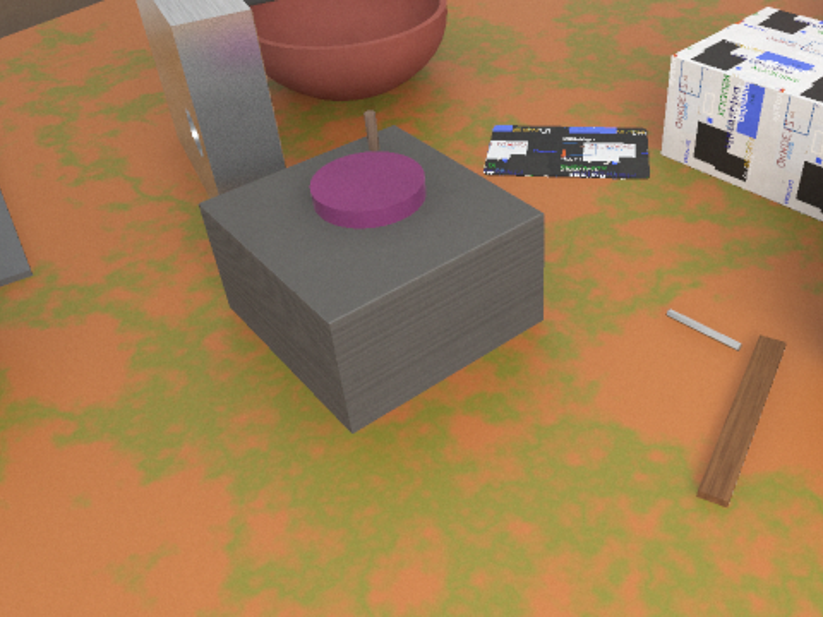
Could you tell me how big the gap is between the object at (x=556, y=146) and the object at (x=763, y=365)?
127 mm

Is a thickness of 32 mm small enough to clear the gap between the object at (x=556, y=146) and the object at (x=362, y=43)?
Yes

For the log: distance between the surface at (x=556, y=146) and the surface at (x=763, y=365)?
190 mm

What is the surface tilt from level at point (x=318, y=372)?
90 degrees

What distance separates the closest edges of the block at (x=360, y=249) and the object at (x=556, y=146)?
58 mm

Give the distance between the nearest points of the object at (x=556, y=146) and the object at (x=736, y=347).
106 mm

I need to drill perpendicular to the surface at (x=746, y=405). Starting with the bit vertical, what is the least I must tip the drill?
0 degrees

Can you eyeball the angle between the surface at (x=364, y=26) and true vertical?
43 degrees

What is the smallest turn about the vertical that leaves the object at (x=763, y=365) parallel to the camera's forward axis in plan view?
36 degrees

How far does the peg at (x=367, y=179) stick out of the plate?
8 mm

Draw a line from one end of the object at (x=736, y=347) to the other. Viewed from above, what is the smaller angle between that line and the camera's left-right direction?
47 degrees

